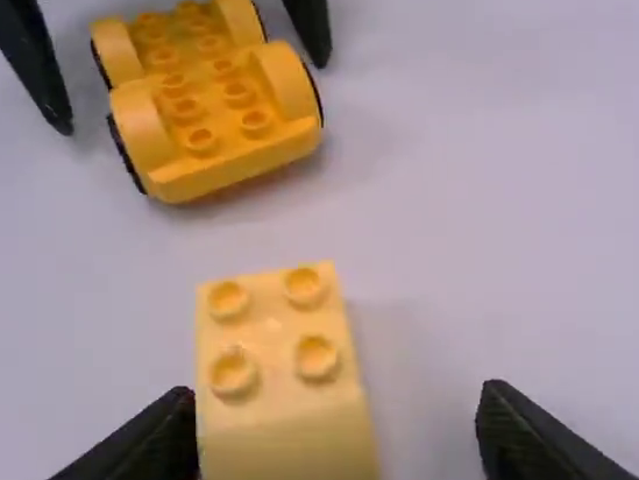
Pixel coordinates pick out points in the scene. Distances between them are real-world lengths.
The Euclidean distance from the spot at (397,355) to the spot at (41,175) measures 14 cm.
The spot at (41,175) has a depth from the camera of 17 cm.
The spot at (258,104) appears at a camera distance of 14 cm.
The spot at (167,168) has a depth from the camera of 13 cm.
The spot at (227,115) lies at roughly 14 cm from the camera.
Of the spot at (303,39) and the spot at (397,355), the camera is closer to the spot at (397,355).
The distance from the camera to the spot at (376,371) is 11 cm.
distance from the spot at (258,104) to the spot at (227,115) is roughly 1 cm
